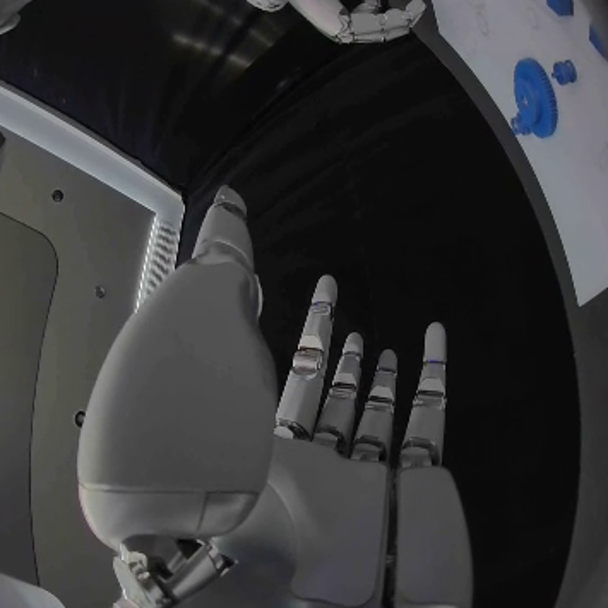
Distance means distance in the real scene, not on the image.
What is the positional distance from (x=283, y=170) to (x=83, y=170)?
4.195 ft

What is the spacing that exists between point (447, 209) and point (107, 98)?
1.619 metres

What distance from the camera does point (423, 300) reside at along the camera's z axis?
55.6 centimetres

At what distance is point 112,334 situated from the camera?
1.073 meters

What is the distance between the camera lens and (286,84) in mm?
907

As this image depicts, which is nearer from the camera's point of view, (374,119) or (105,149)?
(374,119)

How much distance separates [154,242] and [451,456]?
1.715 metres

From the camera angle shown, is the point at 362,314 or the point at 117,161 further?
the point at 117,161

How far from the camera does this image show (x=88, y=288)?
962 millimetres

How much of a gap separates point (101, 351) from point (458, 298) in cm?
165.6

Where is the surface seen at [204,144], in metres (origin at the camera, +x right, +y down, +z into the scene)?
(-0.574, -0.779, 1.181)

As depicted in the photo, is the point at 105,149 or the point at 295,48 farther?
the point at 105,149

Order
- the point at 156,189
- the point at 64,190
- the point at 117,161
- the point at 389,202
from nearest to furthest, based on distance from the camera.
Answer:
the point at 389,202 → the point at 64,190 → the point at 117,161 → the point at 156,189

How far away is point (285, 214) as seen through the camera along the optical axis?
0.872m

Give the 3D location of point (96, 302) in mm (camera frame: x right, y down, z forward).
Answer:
(-1212, -6, 1006)

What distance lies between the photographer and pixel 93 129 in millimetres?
893

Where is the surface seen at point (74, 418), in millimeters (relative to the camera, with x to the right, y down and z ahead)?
(-1278, 548, 825)

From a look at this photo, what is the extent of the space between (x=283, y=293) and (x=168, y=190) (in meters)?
1.257

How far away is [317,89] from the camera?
849 mm

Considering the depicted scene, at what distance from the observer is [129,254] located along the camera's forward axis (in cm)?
118.9

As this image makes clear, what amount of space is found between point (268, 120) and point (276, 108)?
0.066m

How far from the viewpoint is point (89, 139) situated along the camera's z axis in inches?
35.88

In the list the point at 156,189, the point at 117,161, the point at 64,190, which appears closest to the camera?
the point at 64,190
